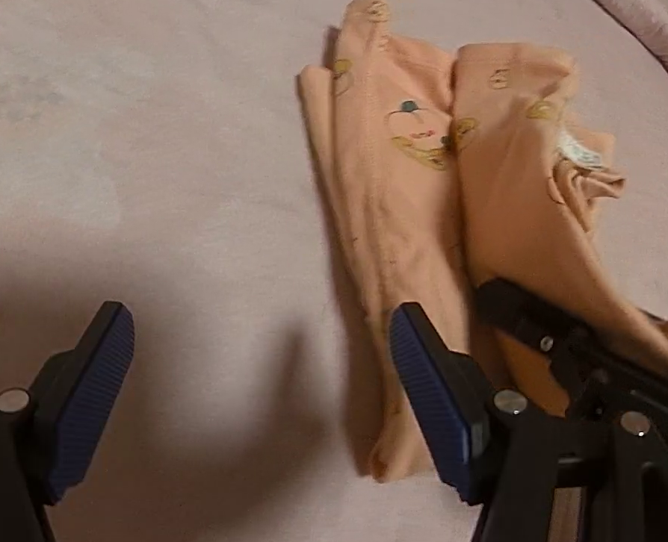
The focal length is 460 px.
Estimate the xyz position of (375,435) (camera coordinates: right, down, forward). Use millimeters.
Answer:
(18, 67, 179)

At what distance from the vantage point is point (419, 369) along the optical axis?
9.9 cm

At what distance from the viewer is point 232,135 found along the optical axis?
0.622ft

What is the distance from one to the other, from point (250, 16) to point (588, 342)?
22.2 centimetres

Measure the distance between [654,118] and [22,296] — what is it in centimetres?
67.2

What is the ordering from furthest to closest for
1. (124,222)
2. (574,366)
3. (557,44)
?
(557,44)
(124,222)
(574,366)

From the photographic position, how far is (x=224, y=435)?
0.503ft

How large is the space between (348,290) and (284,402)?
5.4 centimetres

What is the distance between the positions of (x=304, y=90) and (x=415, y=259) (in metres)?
0.100

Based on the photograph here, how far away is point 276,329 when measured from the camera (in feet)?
0.570

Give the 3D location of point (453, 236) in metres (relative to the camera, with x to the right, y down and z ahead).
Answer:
(0.052, -0.014, 0.195)

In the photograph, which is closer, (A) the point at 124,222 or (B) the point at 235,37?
(A) the point at 124,222

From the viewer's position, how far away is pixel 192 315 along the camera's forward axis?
0.160m

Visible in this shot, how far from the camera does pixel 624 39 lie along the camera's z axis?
0.543 meters

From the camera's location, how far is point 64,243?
14.5 centimetres

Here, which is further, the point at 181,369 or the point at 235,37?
the point at 235,37

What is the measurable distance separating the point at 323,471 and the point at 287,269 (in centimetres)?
8.2

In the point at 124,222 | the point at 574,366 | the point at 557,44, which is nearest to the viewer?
the point at 574,366

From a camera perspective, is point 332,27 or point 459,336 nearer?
point 459,336

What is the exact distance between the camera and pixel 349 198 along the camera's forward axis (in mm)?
183

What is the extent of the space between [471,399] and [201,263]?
0.117 metres

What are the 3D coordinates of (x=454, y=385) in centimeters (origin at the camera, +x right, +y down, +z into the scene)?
(2.4, 2.3, 8.7)

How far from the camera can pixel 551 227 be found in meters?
0.153
